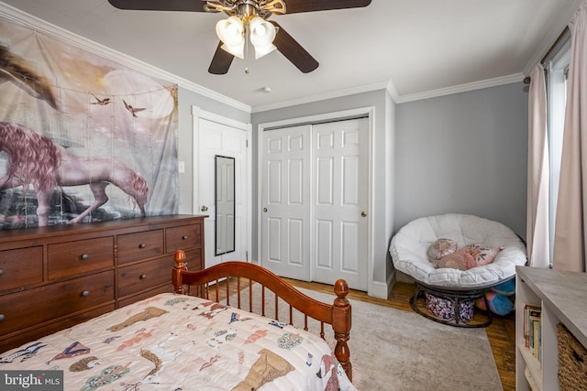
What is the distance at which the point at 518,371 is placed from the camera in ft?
4.60

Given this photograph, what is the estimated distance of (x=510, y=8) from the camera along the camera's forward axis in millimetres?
1765

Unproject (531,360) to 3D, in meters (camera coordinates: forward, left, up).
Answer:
(1.28, -1.16, -0.81)

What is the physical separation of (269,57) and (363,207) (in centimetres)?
193

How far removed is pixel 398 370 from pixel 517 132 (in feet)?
9.26

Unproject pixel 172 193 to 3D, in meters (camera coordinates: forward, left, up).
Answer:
(2.79, 1.29, 0.02)

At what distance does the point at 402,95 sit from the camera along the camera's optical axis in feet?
11.2

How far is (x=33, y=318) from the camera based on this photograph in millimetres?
1460

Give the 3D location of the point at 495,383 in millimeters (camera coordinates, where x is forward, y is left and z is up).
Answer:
(1657, -1283, -1193)

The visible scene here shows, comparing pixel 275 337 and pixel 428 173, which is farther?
pixel 428 173

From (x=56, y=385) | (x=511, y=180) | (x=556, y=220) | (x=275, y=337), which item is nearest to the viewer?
(x=56, y=385)

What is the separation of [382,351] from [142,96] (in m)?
3.08

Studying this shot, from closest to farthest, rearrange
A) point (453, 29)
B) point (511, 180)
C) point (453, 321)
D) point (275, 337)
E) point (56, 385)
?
point (56, 385) < point (275, 337) < point (453, 29) < point (453, 321) < point (511, 180)

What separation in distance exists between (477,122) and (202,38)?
10.1ft

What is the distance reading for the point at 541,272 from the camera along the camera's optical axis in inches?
50.1

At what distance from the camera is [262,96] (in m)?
3.41

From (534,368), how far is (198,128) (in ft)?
10.9

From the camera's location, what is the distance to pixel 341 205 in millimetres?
3311

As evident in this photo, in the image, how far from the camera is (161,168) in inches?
106

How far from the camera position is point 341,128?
129 inches

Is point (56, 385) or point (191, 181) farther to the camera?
point (191, 181)

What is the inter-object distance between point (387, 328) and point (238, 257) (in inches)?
83.2

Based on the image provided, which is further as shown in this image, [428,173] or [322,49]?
[428,173]
